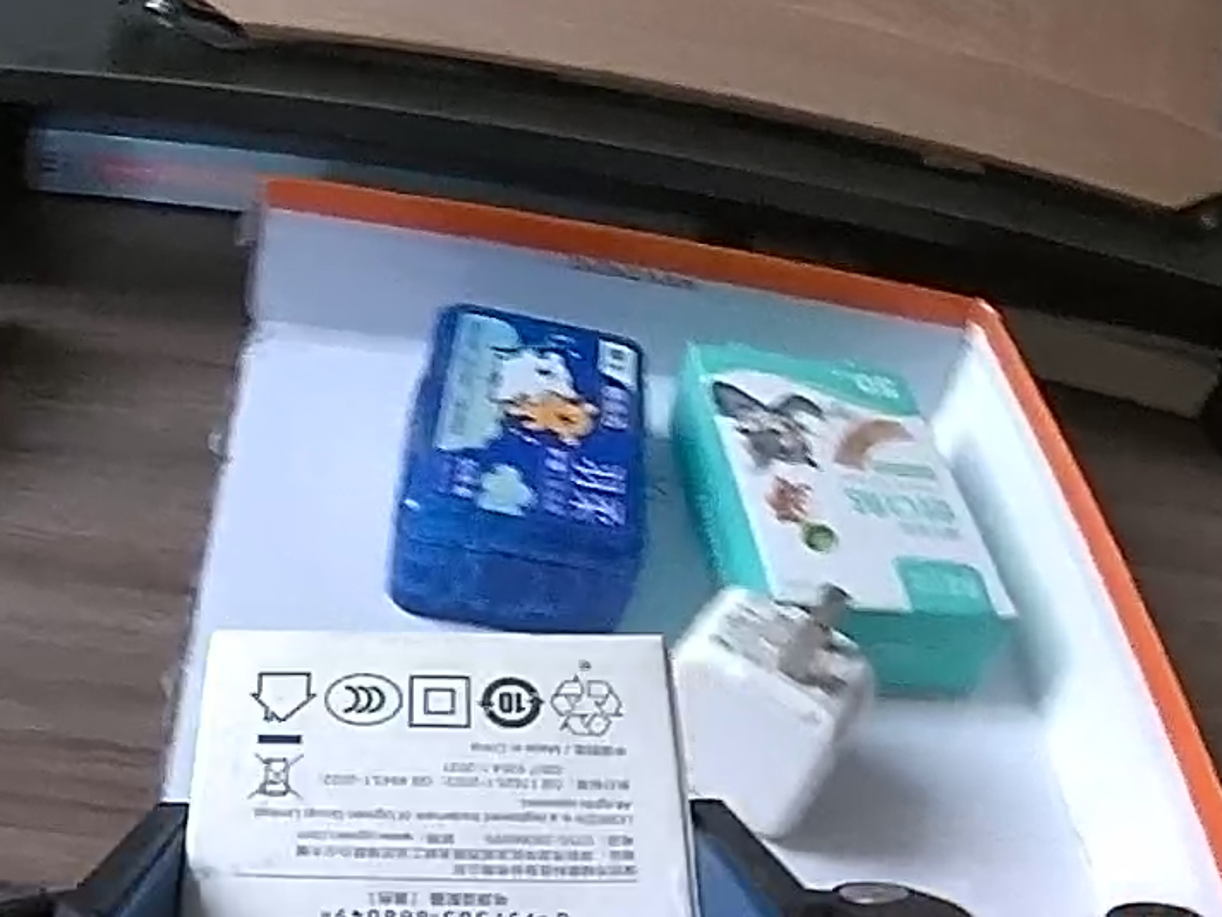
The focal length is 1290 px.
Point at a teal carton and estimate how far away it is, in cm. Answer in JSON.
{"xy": [845, 486], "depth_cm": 32.1}
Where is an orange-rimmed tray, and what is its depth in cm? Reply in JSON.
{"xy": [1104, 565], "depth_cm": 30.0}
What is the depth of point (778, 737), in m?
0.257
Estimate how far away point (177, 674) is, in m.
0.287
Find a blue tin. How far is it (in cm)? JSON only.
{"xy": [527, 486], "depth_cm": 29.9}
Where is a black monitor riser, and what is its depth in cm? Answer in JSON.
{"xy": [622, 143], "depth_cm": 34.8}
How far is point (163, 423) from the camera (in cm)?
34.7
